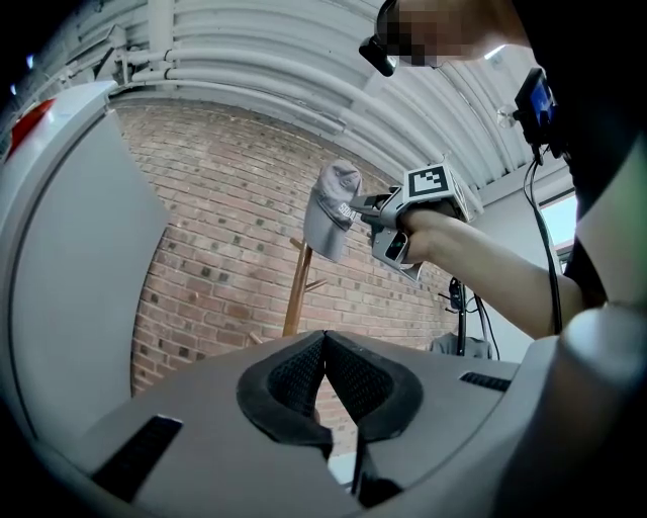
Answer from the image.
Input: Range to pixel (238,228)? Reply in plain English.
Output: Pixel (238,228) lies at roughly 25 in from the camera.
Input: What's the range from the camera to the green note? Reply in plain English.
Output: There isn't a green note in this view.
